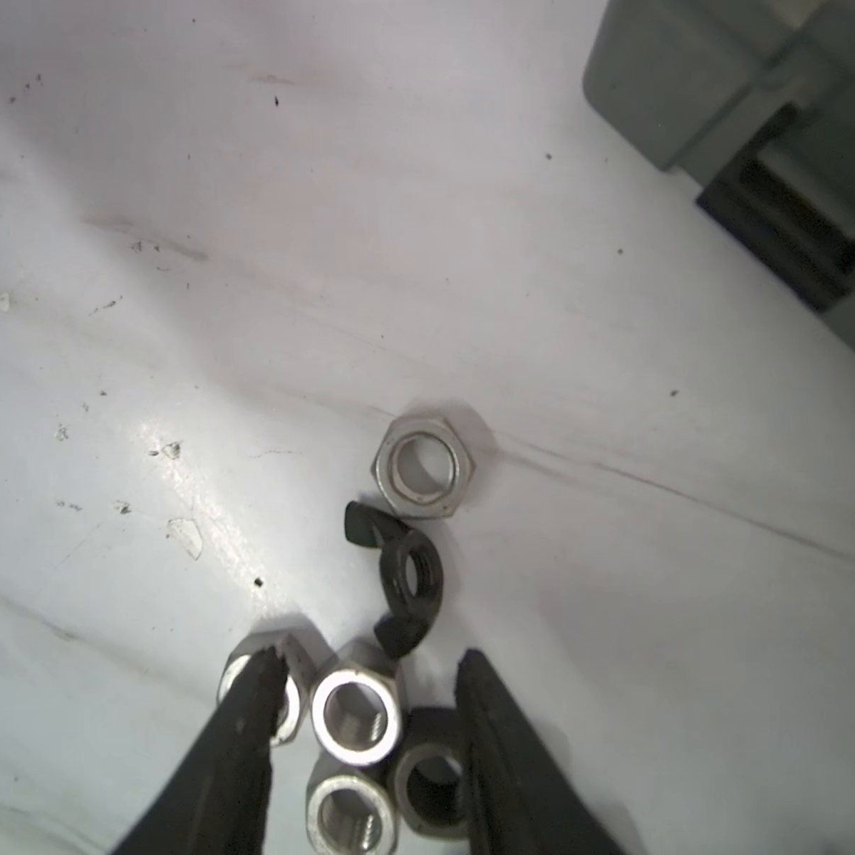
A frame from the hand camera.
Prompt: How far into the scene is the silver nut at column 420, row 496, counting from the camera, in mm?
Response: Looks like 122 millimeters.

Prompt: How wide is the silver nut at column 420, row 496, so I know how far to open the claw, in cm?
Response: Somewhere near 2.5 centimeters.

